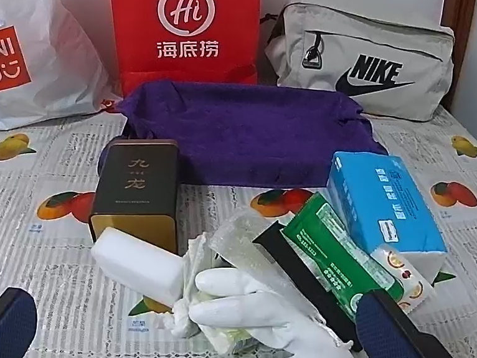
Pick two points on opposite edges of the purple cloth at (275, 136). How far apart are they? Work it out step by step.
True size: about 34.6 cm
Edges: (125, 128), (379, 143)
Apparent size = sqrt((379 - 125)^2 + (143 - 128)^2) = 254 px
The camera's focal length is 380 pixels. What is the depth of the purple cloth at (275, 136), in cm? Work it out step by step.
Distance from the camera = focal length * true size / apparent size = 380 * 34.6 / 254 = 51.8 cm
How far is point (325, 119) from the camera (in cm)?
57.4
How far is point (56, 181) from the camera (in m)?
0.459
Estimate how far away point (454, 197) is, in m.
0.434
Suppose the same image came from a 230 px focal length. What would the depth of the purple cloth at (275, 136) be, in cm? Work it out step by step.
Distance from the camera = focal length * true size / apparent size = 230 * 34.6 / 254 = 31.3 cm
